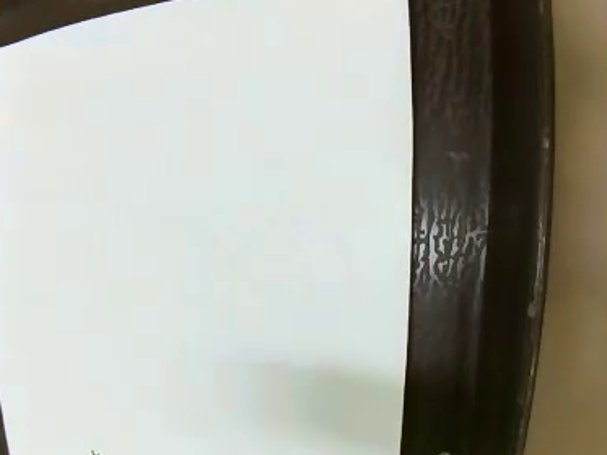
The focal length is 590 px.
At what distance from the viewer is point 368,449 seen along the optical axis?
0.617 ft

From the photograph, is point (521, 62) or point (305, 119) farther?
point (305, 119)

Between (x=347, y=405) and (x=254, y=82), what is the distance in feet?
0.371

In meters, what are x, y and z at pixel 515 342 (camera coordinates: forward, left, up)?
(0.153, -0.059, -0.030)

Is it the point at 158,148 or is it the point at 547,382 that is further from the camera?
the point at 158,148

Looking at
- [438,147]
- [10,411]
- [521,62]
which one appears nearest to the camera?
[521,62]

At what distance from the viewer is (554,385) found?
0.533 feet

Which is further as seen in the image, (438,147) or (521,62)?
(438,147)

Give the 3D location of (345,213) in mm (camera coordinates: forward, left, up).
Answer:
(185, -13, 4)

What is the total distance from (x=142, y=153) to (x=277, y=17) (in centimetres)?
7.3

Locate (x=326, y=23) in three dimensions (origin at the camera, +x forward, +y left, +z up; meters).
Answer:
(0.182, -0.008, 0.066)

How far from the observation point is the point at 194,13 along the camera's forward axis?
0.661 ft

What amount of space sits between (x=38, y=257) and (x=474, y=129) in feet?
0.633

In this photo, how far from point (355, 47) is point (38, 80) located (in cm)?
14.6

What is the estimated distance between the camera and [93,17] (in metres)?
0.222

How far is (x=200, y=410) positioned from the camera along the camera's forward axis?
21.6cm

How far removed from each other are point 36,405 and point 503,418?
22.0 centimetres

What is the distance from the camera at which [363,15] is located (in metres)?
0.176

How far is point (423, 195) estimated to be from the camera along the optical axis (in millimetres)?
174

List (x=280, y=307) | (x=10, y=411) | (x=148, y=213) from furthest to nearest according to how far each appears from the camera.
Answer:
(x=10, y=411) → (x=148, y=213) → (x=280, y=307)

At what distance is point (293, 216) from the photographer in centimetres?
19.2

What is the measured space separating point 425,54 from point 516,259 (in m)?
0.066

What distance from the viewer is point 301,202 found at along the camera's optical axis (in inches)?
7.52
